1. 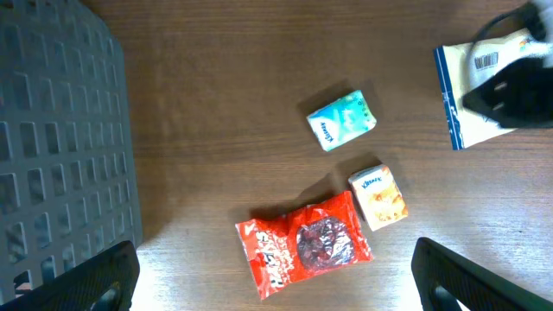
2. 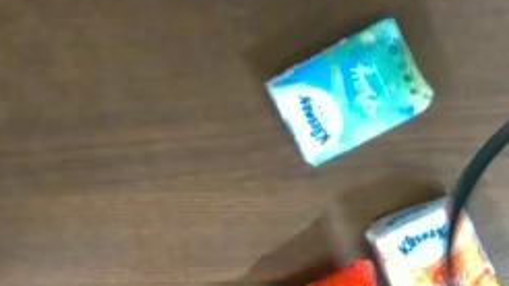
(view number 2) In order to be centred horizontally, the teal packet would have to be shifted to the left.
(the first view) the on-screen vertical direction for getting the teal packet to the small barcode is up
